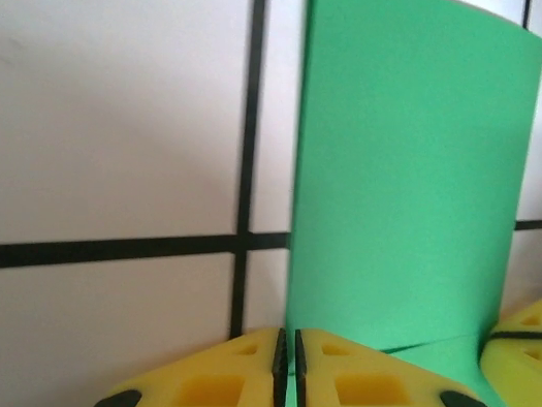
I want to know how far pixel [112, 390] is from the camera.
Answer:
about 0.071 meters
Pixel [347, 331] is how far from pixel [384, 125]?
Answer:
about 0.054 meters
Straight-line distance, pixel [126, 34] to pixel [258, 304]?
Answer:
about 0.059 meters
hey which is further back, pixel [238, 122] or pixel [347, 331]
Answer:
pixel [347, 331]
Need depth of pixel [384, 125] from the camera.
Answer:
about 0.103 meters
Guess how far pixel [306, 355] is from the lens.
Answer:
about 0.076 meters
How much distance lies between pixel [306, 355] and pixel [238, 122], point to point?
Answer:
about 0.047 meters
